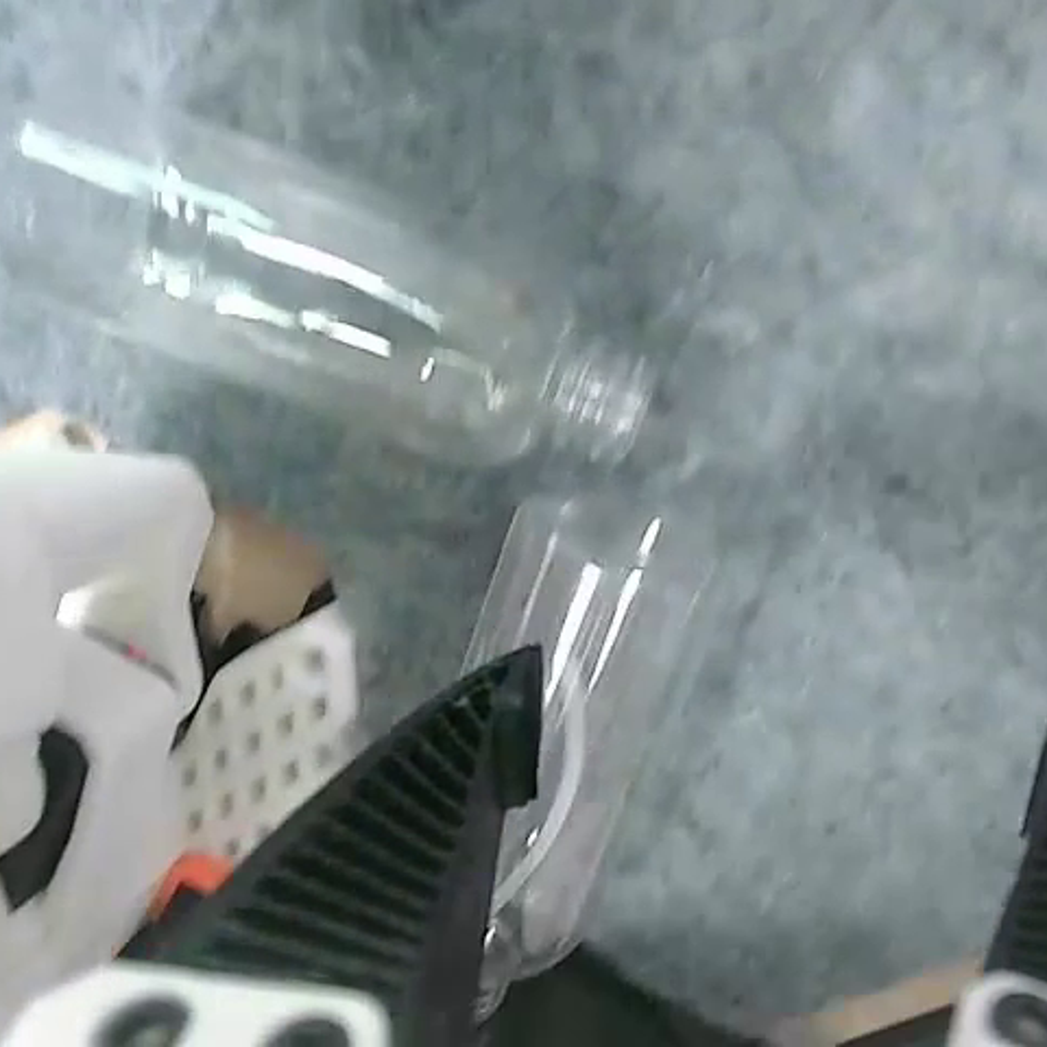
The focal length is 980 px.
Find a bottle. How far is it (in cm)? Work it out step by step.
Position in the image: (221, 251)
Edges: (0, 164), (643, 418)
Span in the image = sqrt((643 - 0)^2 + (418 - 164)^2) = 691 px
True span: about 14.5 cm
Depth = focal length * true span / span in the image = 980 * 14.5 / 691 = 20.6 cm
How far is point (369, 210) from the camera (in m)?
0.20
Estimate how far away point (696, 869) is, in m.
0.22
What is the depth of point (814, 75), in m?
0.19
